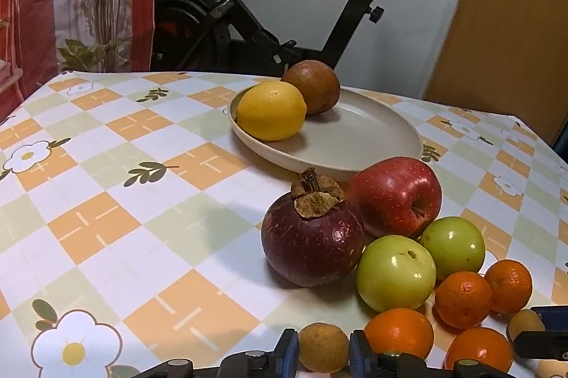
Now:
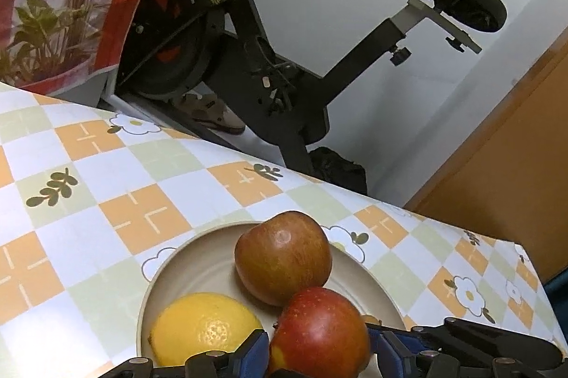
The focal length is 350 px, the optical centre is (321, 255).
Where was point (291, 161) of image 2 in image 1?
hidden
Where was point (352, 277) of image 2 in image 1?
[360, 103]
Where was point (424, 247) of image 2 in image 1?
[418, 106]
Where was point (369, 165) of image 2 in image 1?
hidden
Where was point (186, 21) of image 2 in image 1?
[198, 38]
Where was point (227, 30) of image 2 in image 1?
[233, 39]
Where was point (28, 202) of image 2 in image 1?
[138, 101]
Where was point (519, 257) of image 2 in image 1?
[514, 122]
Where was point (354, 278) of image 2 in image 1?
[362, 104]
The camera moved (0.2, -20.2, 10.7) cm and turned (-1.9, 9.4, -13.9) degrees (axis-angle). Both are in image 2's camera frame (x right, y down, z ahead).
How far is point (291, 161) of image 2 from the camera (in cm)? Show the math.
Same point in image 1: hidden, so can't triangulate
Depth ≈ 96.9 cm
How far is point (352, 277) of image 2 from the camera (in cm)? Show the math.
Same point in image 1: (360, 103)
Lens distortion: too large to triangulate
Depth ≈ 27.8 cm
